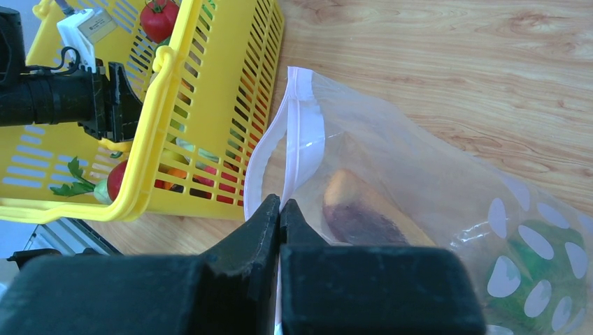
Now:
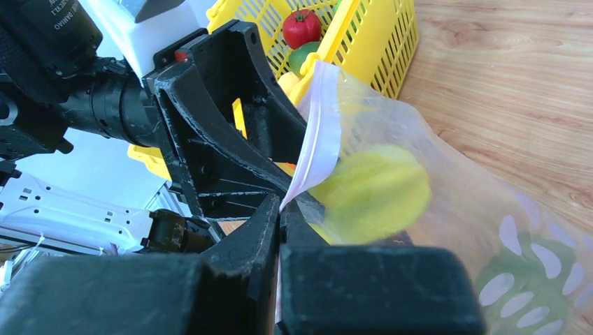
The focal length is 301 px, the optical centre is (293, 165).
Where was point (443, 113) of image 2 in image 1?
hidden
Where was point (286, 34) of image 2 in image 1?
[146, 28]
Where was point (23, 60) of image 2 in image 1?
out of view
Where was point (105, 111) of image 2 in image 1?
moved
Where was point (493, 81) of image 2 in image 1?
[354, 52]
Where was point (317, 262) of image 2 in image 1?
on the gripper
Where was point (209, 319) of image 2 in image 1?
on the gripper
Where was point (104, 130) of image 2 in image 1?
moved
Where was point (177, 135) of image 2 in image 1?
moved
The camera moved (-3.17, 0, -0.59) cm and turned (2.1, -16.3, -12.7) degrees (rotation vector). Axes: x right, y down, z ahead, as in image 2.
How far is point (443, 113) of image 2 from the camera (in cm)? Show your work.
Match in image 1: hidden, so can't triangulate
Estimated depth ≈ 46.1 cm
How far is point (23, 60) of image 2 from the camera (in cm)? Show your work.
Match in image 1: out of view, so can't triangulate
Estimated depth ≈ 16.4 cm
